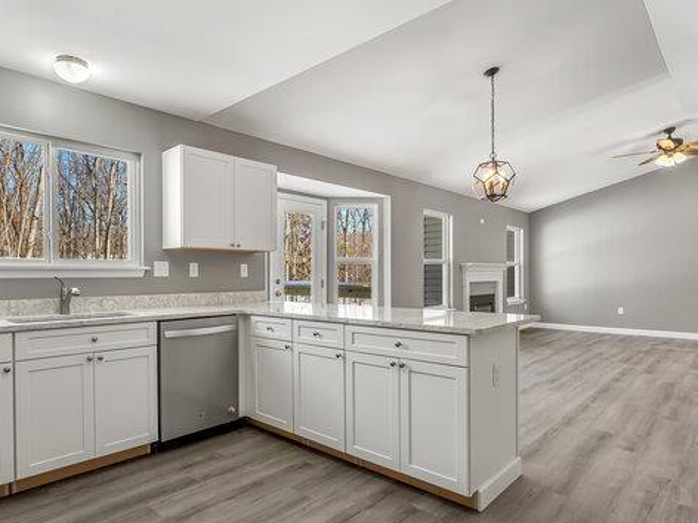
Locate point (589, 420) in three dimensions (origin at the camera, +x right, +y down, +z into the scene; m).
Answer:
(1.89, 1.26, 3.62)

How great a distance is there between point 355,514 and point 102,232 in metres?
2.60

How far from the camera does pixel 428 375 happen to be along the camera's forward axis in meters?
2.29

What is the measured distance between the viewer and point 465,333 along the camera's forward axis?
215cm

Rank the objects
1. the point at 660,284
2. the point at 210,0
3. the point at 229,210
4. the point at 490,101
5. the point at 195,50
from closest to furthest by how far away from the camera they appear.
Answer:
the point at 210,0
the point at 195,50
the point at 229,210
the point at 490,101
the point at 660,284

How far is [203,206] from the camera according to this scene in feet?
11.2

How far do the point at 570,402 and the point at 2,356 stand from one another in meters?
4.29

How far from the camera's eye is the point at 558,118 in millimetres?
5102

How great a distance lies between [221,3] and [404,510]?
2724 millimetres

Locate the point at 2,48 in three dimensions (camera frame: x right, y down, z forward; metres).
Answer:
(-2.00, -1.23, 2.53)

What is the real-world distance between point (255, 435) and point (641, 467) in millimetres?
2484

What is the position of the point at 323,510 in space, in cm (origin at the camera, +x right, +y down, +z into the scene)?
(-13, 124, 218)

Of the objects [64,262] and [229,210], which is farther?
[229,210]

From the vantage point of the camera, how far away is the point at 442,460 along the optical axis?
7.38 ft

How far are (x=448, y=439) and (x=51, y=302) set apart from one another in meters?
2.65

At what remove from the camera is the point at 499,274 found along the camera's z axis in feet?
27.2

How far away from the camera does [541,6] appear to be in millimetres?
3079

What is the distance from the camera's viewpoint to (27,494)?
2.27 metres

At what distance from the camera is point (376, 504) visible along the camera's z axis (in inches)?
88.5

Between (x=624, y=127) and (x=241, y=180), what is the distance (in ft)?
16.0

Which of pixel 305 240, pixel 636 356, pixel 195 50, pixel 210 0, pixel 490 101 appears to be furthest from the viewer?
pixel 636 356

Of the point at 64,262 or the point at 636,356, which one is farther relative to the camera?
the point at 636,356
